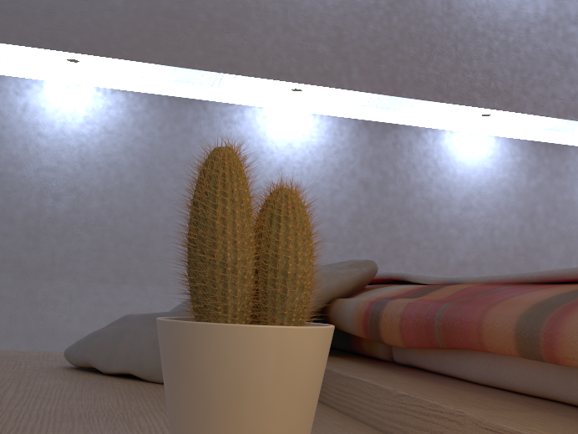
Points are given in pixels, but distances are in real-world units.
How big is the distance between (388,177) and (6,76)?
1.73m

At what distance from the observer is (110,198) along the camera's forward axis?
3.16 metres

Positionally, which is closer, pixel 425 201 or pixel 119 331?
pixel 119 331

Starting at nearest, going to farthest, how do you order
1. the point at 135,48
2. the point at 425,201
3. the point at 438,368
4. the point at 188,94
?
1. the point at 438,368
2. the point at 135,48
3. the point at 188,94
4. the point at 425,201

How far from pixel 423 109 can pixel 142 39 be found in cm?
134

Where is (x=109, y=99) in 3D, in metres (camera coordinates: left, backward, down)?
(0.76, -3.19, -0.50)

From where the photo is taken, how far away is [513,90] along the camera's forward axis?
348 centimetres

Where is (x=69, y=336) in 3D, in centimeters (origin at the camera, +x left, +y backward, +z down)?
(90, -306, 49)

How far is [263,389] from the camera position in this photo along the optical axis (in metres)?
0.54

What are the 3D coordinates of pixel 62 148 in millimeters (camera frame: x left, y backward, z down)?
(943, -3123, -285)

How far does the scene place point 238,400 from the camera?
1.76ft

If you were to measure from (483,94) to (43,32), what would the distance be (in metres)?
1.93

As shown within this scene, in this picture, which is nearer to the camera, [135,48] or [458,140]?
[135,48]

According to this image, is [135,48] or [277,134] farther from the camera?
[277,134]

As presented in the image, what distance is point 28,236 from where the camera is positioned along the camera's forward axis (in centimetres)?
306

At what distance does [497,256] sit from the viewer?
3.62 meters

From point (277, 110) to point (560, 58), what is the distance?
1.41 m

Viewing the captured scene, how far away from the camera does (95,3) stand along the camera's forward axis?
9.82 feet

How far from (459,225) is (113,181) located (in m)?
1.64

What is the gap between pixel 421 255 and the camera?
351 cm

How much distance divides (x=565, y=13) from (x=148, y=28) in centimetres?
201

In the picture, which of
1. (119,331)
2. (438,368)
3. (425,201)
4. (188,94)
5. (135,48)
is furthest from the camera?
(425,201)

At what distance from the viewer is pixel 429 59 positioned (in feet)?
11.1
